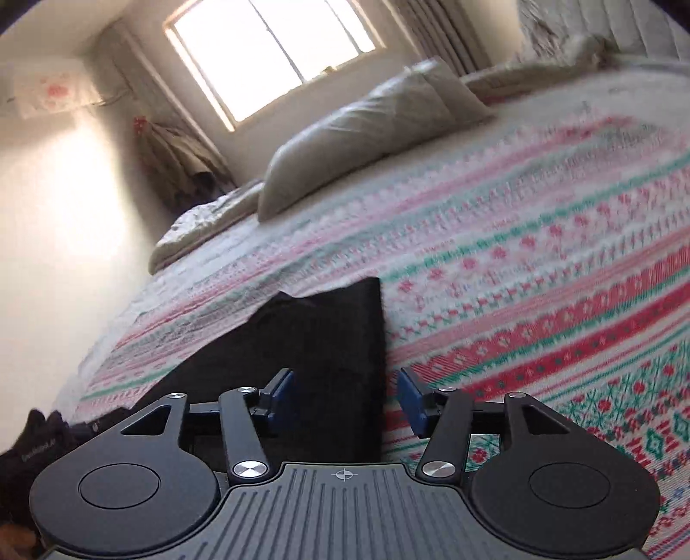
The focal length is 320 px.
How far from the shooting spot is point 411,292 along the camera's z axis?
0.814ft

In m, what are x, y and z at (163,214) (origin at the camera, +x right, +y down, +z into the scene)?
(-1.338, -0.614, 2.008)

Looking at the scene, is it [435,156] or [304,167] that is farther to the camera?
[304,167]

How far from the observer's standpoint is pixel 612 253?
0.162 meters

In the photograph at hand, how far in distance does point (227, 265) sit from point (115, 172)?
1.884m

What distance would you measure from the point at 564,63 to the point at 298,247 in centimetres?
98.7

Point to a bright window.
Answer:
[271,47]

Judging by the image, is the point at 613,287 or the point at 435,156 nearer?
the point at 613,287

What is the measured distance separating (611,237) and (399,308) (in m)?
0.175

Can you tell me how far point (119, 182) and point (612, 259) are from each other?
2429 mm

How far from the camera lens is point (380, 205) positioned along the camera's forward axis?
0.446 metres

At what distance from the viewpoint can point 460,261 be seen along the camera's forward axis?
0.248 m

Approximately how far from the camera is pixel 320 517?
45mm

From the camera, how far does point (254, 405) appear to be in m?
0.092

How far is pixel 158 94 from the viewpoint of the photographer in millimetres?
1774

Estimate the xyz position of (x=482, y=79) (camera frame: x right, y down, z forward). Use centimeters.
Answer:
(39.7, -64.9, 72.7)

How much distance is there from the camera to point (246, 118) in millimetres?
2033

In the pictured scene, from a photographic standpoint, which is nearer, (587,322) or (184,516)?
(184,516)
